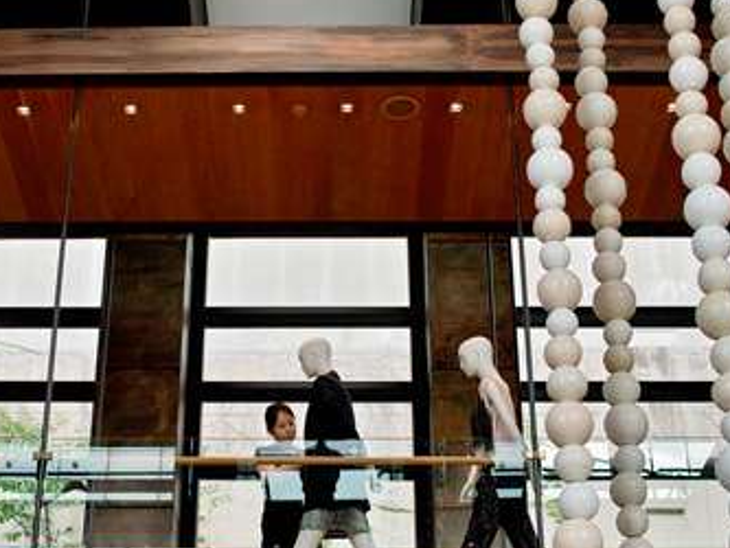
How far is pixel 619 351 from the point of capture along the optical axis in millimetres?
2604

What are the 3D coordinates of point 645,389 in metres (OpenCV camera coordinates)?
(2.05, 0.84, 9.53)

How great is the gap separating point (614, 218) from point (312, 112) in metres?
4.81

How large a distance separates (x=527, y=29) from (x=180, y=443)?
6.51m

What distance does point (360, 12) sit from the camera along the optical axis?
7962 millimetres

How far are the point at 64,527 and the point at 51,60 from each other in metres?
2.49

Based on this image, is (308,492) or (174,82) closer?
(308,492)

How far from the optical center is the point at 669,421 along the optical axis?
30.0ft

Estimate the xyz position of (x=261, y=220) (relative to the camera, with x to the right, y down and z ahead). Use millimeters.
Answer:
(-696, -362, 8699)

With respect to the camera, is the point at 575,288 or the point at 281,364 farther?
the point at 281,364

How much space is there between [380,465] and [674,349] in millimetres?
4314

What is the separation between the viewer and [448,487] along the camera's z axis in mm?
6036

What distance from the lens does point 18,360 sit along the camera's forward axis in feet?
32.1

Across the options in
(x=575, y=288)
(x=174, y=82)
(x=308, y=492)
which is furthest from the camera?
(x=174, y=82)

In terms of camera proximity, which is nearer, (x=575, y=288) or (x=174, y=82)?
(x=575, y=288)

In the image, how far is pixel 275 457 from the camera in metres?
6.01

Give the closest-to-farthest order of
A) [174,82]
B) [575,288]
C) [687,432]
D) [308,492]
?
[575,288] → [308,492] → [174,82] → [687,432]

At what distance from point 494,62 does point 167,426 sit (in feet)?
12.7

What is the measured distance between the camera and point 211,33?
6.95 meters

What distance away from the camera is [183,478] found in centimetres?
691

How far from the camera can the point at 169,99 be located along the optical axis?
717cm

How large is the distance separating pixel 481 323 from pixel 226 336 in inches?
76.5

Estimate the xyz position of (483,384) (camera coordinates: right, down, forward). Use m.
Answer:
(0.54, 0.51, 5.90)
